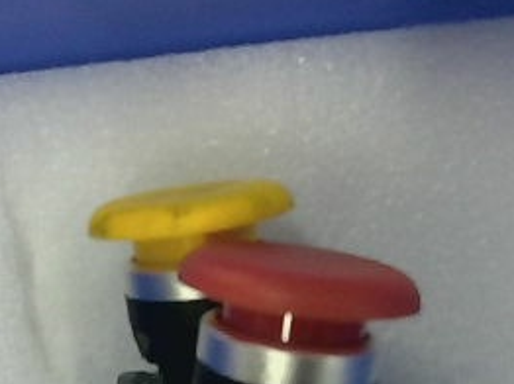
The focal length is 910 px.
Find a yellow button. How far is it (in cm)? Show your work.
Position in the image: (167, 224)
Edge pixels: (104, 238), (282, 212)
Apparent size = √((282 - 104)² + (238 - 212)²) = 180 px
True size ≈ 3.2 cm
Depth = focal length · true size / apparent size = 910 · 3.2 / 180 = 16.2 cm
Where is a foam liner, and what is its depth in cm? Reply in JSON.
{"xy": [473, 155], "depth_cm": 18.8}
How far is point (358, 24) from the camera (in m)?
0.184
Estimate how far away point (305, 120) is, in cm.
18.9
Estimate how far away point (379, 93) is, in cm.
18.7
